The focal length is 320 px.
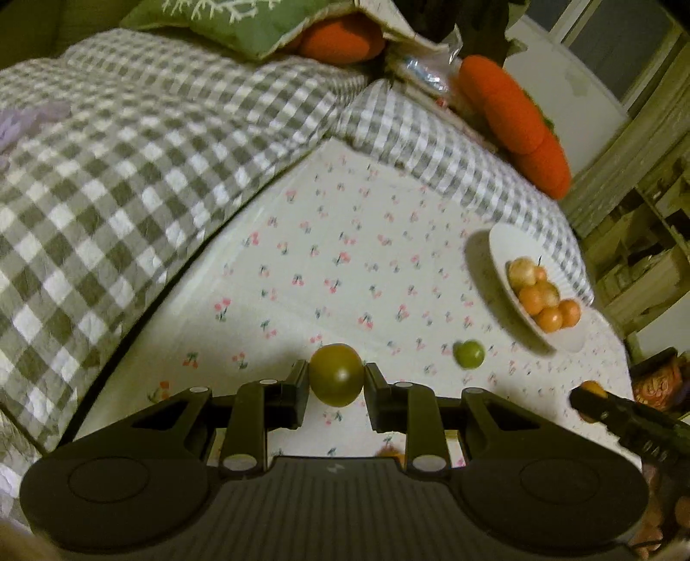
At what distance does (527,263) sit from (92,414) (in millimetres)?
464

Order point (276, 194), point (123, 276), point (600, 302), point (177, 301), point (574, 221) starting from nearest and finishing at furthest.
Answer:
point (123, 276) < point (177, 301) < point (276, 194) < point (600, 302) < point (574, 221)

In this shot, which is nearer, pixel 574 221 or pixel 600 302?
pixel 600 302

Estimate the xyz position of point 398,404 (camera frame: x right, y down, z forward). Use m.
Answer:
(0.022, 0.037, 0.103)

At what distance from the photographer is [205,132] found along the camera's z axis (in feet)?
0.810

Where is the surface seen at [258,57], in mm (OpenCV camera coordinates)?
(-100, -310, 326)

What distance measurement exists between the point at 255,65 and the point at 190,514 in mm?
474

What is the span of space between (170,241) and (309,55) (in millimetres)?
456

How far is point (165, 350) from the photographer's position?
7.62 inches

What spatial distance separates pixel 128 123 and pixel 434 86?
1.917 feet

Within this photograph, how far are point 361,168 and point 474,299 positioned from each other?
0.225 metres

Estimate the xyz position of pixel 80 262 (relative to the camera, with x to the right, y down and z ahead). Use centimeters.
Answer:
(-15.3, -2.0, 14.8)

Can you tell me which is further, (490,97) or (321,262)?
(490,97)

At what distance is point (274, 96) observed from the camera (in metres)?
0.336

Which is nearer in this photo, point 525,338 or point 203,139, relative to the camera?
point 203,139

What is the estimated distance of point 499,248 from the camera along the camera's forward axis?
1.257 ft

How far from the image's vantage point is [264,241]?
28.0 cm

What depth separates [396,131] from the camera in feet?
1.348

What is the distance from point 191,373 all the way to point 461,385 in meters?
0.229

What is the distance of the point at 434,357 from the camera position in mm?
280

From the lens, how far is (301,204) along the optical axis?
0.324 m

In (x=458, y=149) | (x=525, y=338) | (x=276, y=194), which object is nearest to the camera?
(x=276, y=194)

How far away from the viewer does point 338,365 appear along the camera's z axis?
0.467ft
